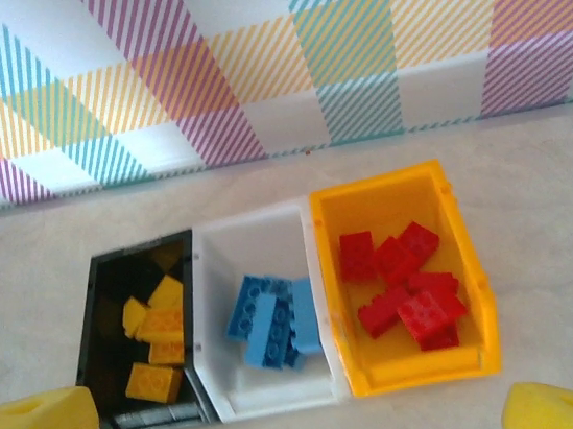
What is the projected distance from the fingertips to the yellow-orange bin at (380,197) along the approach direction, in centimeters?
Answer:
Roughly 28.9 cm
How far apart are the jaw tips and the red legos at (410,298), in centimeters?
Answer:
Roughly 28.0 cm
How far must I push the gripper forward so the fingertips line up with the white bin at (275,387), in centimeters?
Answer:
Roughly 19.5 cm
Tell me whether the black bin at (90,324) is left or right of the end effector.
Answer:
Left
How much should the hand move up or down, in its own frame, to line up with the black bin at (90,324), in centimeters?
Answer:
Down: 16.8 cm
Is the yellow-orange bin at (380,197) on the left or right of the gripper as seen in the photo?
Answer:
Right
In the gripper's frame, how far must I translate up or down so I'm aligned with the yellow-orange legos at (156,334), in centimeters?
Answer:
Down: 18.2 cm
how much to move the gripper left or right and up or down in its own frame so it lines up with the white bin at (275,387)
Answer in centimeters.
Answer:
Left: 1.7 cm; down: 18.6 cm
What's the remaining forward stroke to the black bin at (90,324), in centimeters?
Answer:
Roughly 25.9 cm
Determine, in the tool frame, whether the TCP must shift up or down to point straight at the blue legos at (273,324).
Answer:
Down
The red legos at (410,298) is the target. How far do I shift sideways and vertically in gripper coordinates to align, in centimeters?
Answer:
Right: 10.0 cm; down: 11.9 cm
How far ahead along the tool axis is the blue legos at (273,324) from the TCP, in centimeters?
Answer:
Roughly 23.2 cm
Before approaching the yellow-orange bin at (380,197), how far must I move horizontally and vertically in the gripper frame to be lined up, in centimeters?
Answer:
Right: 7.8 cm; down: 4.8 cm
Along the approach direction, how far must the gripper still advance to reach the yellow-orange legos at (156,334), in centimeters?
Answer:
Roughly 26.2 cm
